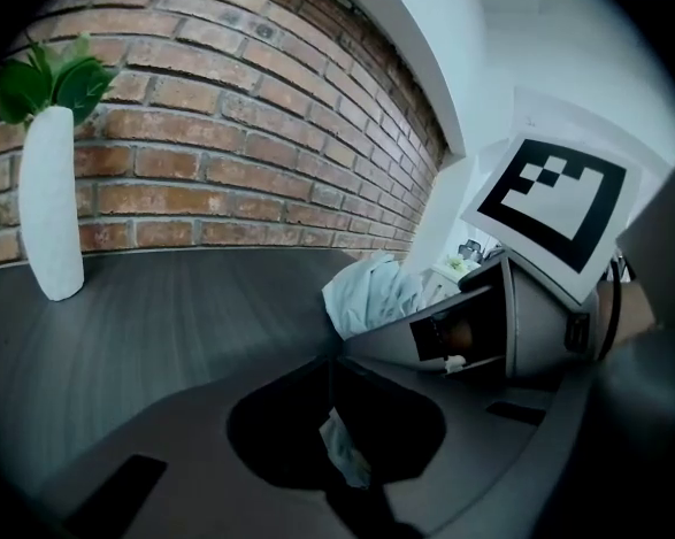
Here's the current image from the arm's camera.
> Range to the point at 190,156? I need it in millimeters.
Around 202 mm.
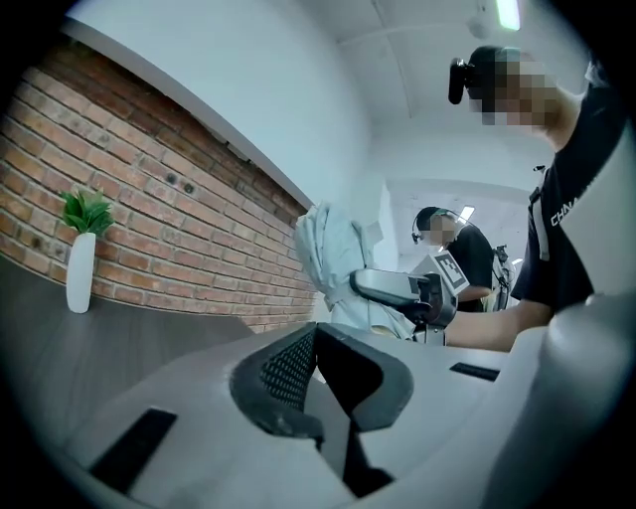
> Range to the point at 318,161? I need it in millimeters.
Around 788 mm.
